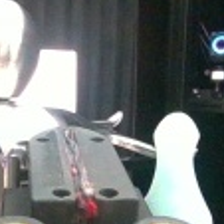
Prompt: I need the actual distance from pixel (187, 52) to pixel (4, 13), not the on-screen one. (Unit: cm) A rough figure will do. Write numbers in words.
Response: One hundred forty-four centimetres.

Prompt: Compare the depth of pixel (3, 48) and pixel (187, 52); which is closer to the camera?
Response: Pixel (3, 48).

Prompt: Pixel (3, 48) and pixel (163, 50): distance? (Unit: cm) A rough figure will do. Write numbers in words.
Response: One hundred forty-seven centimetres.

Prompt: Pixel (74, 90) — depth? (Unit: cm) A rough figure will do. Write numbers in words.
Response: One hundred eighty-eight centimetres.

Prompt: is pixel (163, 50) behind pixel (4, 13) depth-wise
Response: Yes.

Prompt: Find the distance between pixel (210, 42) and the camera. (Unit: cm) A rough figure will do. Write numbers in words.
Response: One hundred fifty-six centimetres.

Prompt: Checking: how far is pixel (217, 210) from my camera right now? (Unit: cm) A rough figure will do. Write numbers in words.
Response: One hundred fifty-three centimetres.

